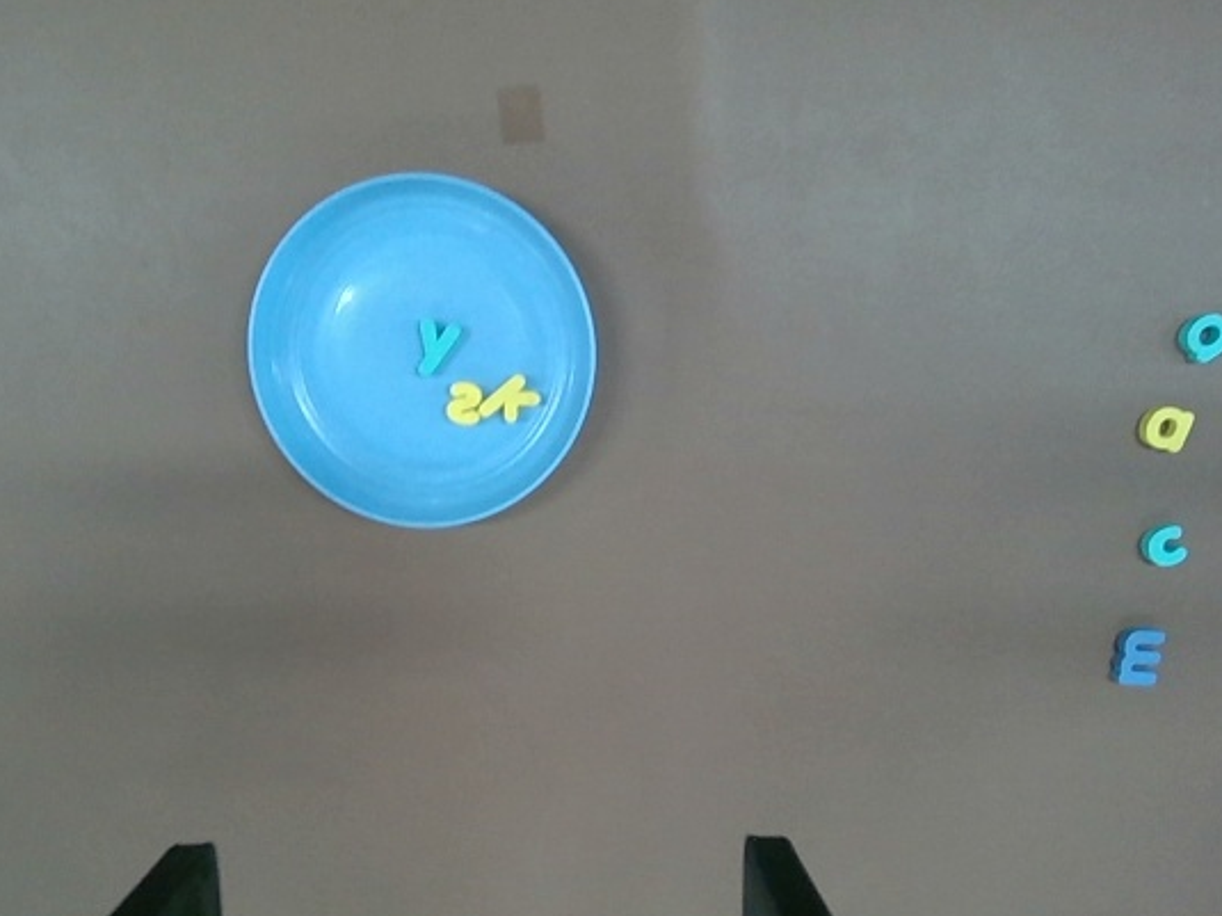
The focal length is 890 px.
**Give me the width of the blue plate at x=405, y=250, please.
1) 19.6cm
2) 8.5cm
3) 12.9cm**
1

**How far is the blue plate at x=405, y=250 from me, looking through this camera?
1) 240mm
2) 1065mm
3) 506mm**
3

